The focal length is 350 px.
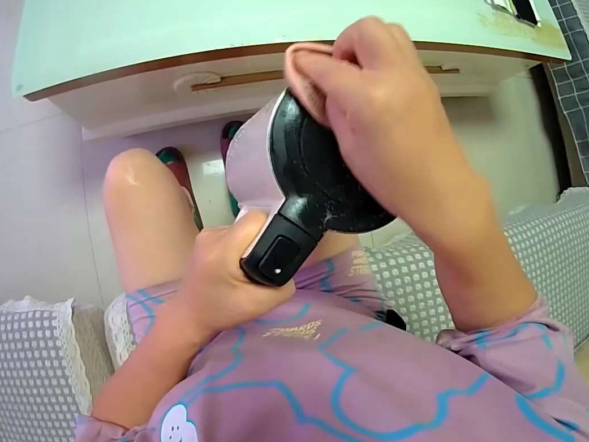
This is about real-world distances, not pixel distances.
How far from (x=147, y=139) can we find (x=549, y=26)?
3.644ft

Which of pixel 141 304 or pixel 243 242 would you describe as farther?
pixel 141 304

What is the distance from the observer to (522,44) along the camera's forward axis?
59.1 cm

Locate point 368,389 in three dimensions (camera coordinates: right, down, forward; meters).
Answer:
(0.053, 0.124, 0.229)

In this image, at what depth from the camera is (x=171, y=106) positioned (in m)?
0.793

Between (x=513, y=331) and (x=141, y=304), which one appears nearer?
(x=513, y=331)

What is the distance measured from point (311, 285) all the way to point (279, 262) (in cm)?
26.0

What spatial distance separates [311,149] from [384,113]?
7.3cm

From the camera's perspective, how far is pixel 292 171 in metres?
0.237

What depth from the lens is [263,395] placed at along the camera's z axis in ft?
0.761

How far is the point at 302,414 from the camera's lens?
21.6 cm

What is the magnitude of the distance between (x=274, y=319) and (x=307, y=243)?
0.151m

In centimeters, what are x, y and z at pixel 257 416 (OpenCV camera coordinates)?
(-2.7, 13.6, 21.2)

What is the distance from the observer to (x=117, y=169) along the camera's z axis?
0.413 meters

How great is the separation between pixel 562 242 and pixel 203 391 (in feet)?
2.728

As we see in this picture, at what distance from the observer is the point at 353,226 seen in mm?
254

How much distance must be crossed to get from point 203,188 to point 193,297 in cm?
66.9

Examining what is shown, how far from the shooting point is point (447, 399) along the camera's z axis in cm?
21.3

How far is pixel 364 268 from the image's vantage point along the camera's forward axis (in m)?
0.521

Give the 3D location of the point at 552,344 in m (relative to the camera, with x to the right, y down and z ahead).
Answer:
(0.214, 0.107, 0.218)
